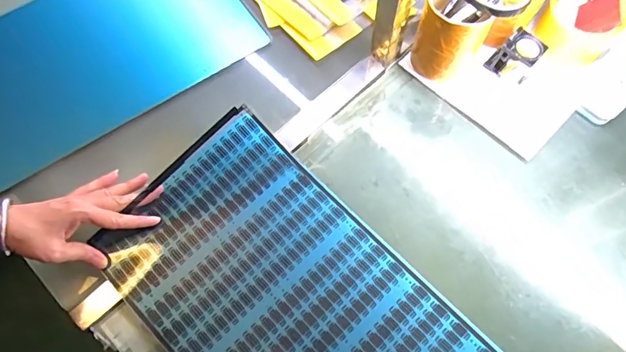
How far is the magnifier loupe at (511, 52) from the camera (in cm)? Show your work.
Edges: (496, 74), (536, 37)
True span: about 6.9 cm
Span in the image = sqrt((536 - 496)^2 + (74 - 37)^2) = 54 px
Focal length: about 400 px
Depth = focal length * true span / span in the image = 400 * 6.9 / 54 = 51.1 cm
